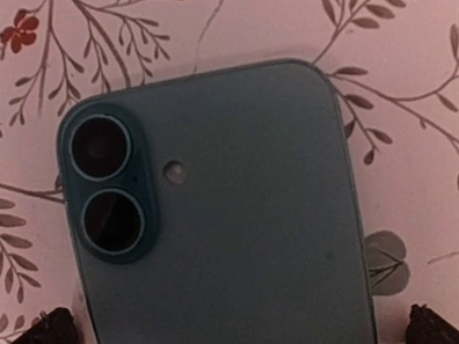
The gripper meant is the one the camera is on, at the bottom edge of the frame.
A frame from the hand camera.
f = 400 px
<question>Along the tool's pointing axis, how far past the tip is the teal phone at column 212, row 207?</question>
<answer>It's 1.3 cm.</answer>
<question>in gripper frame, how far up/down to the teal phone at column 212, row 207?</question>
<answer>You'd move 3.2 cm up.</answer>
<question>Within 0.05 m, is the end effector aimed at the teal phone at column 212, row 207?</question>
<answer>Yes.</answer>
